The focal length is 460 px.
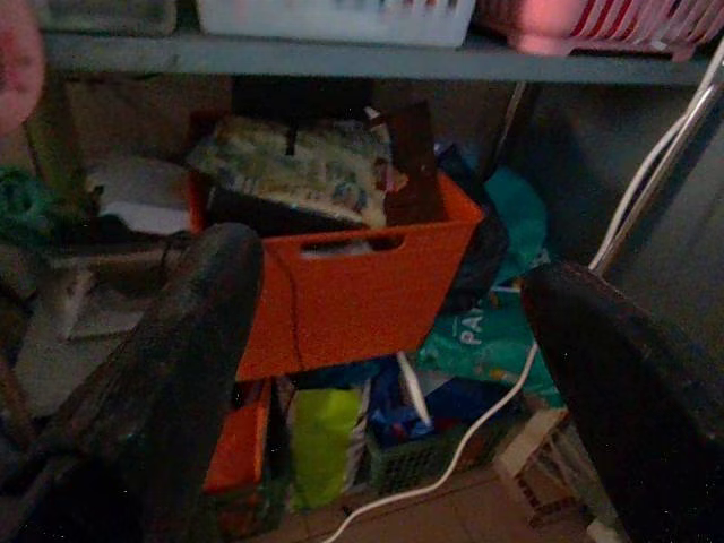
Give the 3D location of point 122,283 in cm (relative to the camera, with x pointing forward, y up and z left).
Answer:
(55.1, -1.5, 29.1)

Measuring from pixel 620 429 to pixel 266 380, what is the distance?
604 mm

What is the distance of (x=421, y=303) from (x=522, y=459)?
0.54 metres

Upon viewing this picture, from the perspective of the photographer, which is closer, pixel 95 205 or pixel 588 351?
pixel 588 351

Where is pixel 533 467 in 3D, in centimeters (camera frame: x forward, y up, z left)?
(91.9, -39.5, -33.8)

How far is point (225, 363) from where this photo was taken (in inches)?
3.03

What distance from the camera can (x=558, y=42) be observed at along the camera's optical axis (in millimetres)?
417

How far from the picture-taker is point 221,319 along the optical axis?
74 millimetres

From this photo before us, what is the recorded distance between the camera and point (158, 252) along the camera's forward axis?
1.648ft

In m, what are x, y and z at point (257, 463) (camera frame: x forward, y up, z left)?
(0.667, -0.280, 0.156)

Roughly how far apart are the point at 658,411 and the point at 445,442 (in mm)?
776

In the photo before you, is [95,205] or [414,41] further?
[95,205]

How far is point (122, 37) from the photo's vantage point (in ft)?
1.02

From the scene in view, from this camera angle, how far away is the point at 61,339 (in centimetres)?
53.4

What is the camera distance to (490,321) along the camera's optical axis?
62.8cm

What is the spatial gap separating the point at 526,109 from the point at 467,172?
1.092 feet

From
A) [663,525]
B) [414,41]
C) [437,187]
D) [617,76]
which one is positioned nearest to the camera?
[663,525]

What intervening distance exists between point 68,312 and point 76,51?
332 mm

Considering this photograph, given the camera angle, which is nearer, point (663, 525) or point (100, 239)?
point (663, 525)

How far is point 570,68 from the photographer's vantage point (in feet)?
1.42

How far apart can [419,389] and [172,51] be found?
56.4cm

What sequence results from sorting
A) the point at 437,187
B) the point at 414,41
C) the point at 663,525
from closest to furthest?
the point at 663,525 → the point at 414,41 → the point at 437,187

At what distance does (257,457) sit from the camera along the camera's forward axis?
660 millimetres
